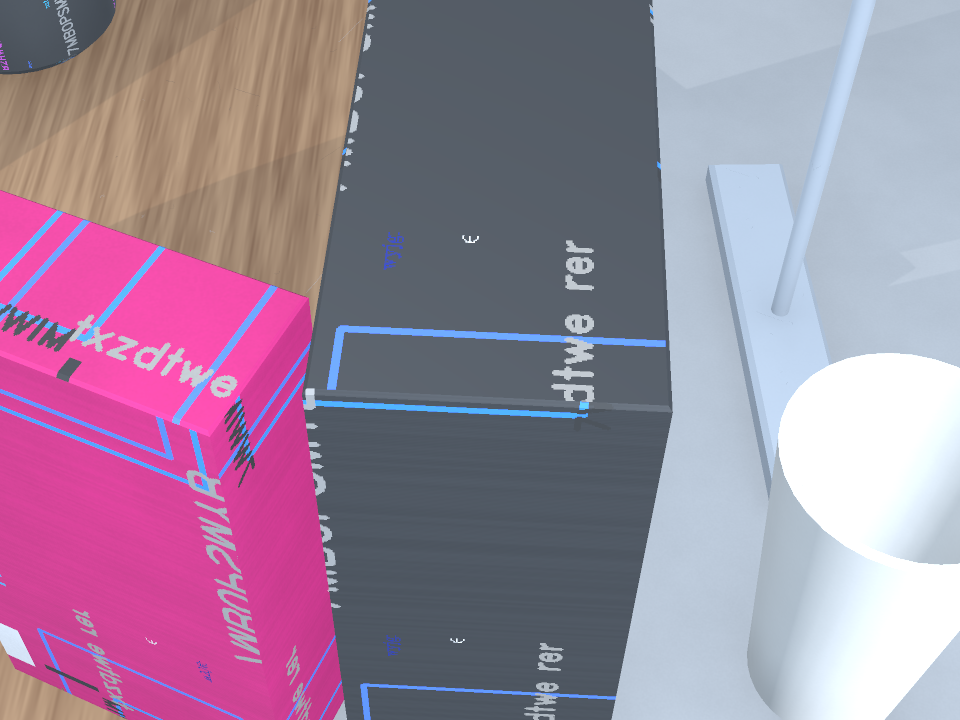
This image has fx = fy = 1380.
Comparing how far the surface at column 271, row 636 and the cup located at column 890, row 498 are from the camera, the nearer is the surface at column 271, row 636.
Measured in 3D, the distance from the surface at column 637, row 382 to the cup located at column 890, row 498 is 186 mm.
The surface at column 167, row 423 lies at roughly 264 mm from the camera.
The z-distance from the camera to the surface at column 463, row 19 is 301 mm.
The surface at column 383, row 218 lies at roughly 261 mm from the camera.
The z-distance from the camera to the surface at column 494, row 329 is 244 mm.
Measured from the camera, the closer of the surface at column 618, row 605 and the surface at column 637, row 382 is the surface at column 637, row 382.
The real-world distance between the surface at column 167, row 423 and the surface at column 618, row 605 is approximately 99 mm.
